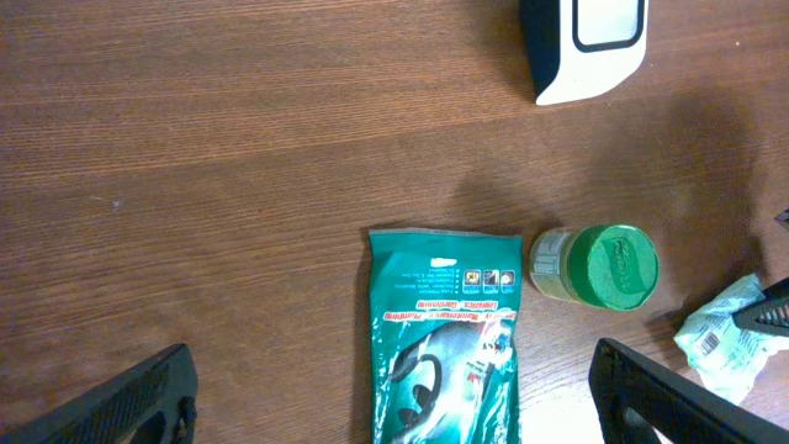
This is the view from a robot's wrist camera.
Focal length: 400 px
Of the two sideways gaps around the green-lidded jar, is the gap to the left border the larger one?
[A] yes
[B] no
[A]
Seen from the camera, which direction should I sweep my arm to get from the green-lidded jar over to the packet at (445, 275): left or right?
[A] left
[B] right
[A]
